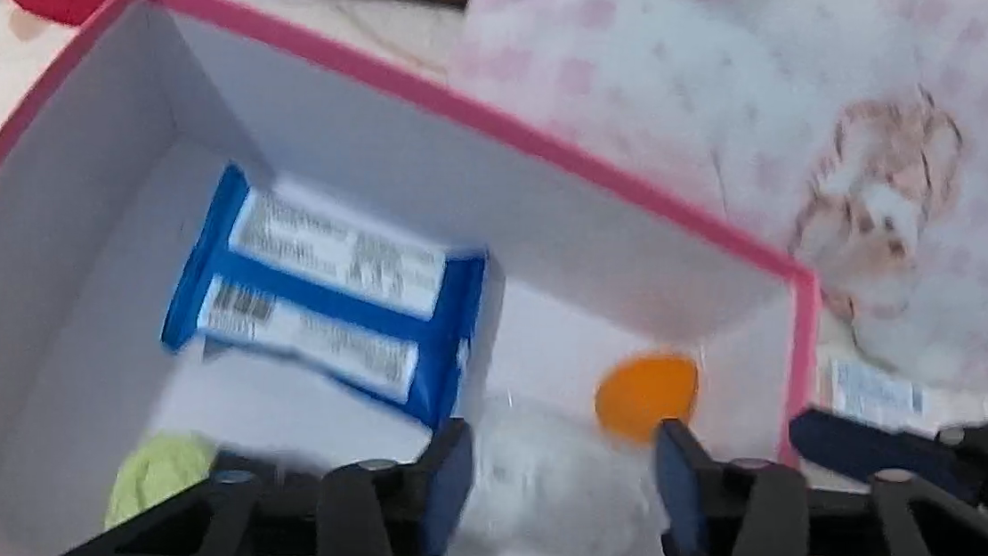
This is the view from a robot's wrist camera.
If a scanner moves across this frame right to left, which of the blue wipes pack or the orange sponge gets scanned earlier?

the orange sponge

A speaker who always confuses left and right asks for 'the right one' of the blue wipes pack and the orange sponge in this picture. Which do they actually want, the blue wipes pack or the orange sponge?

the blue wipes pack

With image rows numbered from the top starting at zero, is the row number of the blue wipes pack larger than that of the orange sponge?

no

